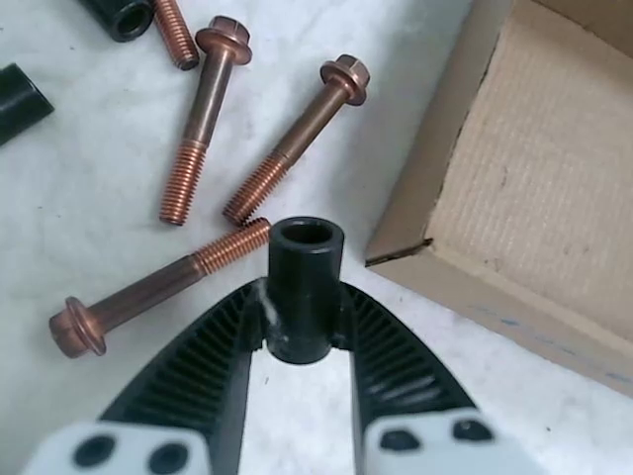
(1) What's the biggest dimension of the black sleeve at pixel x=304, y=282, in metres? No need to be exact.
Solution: 0.04m
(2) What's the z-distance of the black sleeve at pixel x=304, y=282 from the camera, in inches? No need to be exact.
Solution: 5in
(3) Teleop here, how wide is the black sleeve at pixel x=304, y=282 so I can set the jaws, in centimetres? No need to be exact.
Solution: 2cm
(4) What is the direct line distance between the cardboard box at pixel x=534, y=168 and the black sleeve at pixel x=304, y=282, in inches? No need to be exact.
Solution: 6in
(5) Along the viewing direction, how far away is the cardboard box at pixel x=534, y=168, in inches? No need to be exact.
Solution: 8in
